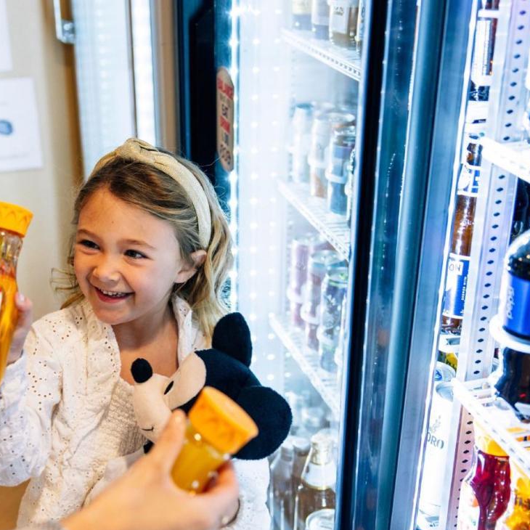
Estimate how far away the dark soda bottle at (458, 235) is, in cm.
144.8
